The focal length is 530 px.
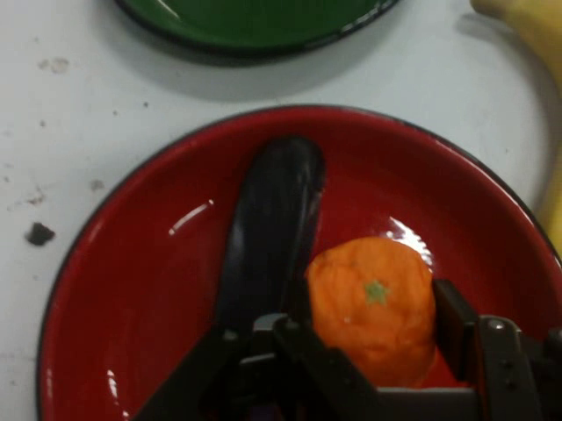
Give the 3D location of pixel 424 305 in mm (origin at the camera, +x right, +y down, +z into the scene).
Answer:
(44, 29, 163)

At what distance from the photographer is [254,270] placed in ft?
0.83

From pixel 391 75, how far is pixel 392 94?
0.01 metres

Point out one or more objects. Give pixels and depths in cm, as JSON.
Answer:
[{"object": "banana", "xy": [535, 26], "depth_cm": 30.3}, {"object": "green plate", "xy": [255, 23], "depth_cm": 33.6}, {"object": "eggplant", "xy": [268, 238], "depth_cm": 25.9}, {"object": "red plate", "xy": [122, 289], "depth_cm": 27.1}]

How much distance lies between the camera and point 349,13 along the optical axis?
0.32 metres

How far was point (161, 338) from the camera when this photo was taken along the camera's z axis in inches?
10.69

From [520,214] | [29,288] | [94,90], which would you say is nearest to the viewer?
[520,214]

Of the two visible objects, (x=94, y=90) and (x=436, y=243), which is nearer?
(x=436, y=243)

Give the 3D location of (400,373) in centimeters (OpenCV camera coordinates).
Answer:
(3.5, 4.8, 15.7)

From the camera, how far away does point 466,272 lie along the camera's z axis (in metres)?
0.27

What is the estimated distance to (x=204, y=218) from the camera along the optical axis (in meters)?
0.29

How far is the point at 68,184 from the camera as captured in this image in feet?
1.01

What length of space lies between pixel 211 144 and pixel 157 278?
77mm

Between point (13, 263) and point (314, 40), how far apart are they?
0.21 metres

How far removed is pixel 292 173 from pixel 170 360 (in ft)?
0.37

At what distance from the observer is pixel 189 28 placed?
32.6cm

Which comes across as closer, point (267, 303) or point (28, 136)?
point (267, 303)

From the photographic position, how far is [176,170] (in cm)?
26.8
